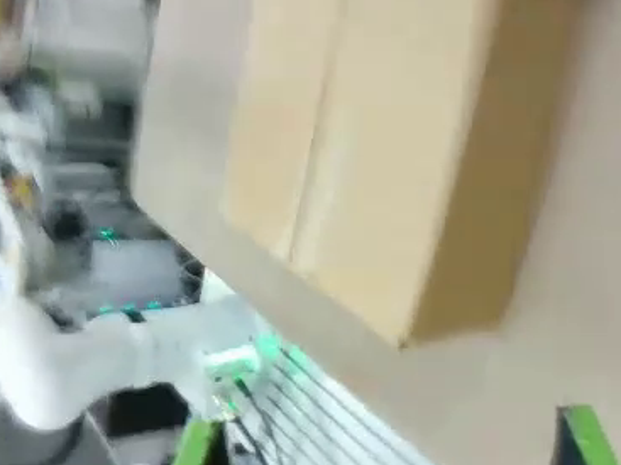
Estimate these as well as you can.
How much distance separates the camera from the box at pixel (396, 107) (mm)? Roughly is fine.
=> 370
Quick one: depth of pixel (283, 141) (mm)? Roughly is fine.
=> 468
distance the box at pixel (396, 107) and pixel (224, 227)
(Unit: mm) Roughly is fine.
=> 412
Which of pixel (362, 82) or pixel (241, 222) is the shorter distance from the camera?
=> pixel (362, 82)
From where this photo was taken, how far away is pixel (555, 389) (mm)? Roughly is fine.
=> 394
